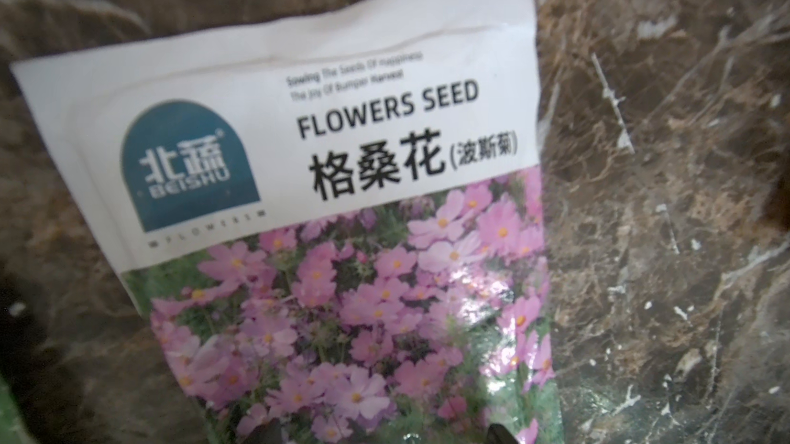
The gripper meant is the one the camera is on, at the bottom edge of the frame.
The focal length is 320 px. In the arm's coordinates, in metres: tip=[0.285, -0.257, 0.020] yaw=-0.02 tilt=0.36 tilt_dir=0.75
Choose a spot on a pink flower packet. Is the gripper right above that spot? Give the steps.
Pink flower packet: pixel (345, 272)
Going straight down, the gripper lands at: (375, 436)
Offset right in the picture ≈ -0.008 m
Offset up in the picture ≈ 0.049 m
Picture right, in the arm's axes = (cos(yaw), sin(yaw)) = (cos(-0.02), sin(-0.02)) = (1.000, -0.020)
Picture up, in the arm's axes = (-sin(yaw), cos(yaw)) = (0.020, 1.000)
Move = offset right · picture right + offset up · picture up = -0.008 · (1.000, -0.020) + 0.049 · (0.020, 1.000) = (-0.007, 0.049) m
Target = tip + move = (0.285, -0.257) + (-0.007, 0.049) = (0.278, -0.208) m
Length of the move = √((-0.007)² + 0.049²) = 0.049 m
Lined up (within 0.02 m)? 0.049 ≥ 0.02, so no
